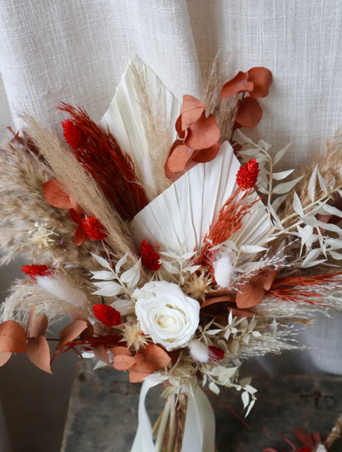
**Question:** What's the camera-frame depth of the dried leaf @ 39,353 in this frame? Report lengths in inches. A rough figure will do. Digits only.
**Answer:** 26

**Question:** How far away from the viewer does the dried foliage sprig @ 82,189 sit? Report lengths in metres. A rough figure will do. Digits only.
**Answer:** 0.63

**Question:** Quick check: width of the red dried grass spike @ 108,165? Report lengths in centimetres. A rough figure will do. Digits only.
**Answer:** 4

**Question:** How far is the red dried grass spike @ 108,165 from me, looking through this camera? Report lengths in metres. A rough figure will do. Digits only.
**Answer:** 0.69

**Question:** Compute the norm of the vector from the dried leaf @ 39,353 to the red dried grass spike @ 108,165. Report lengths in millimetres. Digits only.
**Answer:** 198

